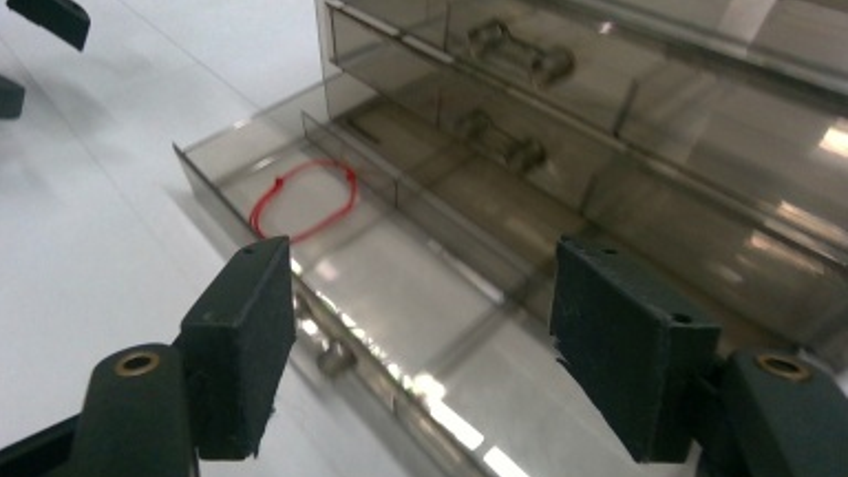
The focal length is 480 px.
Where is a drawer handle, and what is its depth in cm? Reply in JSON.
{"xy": [497, 49], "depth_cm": 15.4}
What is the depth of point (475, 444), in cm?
15.4
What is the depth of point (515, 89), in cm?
16.2
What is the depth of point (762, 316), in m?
0.14
